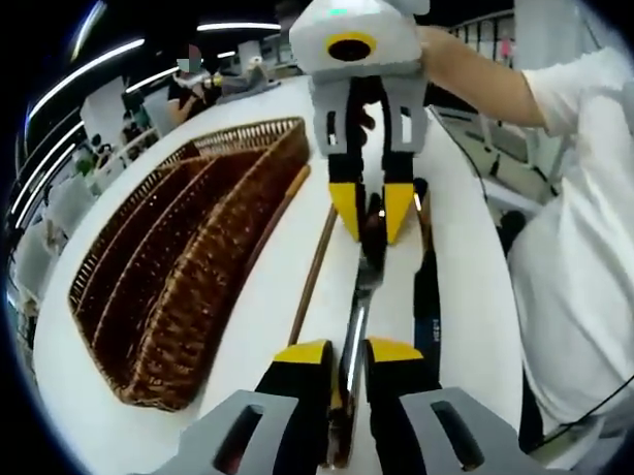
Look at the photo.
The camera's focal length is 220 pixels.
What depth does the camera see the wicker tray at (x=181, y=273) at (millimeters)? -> 110
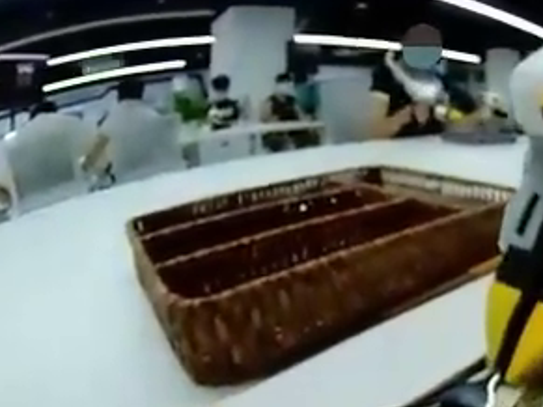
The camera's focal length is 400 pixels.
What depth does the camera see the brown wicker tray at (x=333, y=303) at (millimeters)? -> 230
